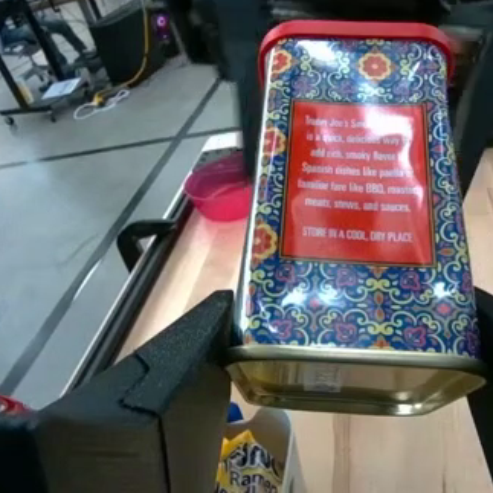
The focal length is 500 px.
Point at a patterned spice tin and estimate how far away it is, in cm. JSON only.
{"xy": [357, 324], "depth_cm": 8.4}
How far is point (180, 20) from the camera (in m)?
0.220
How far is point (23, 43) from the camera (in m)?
3.995
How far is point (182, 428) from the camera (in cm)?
7.0
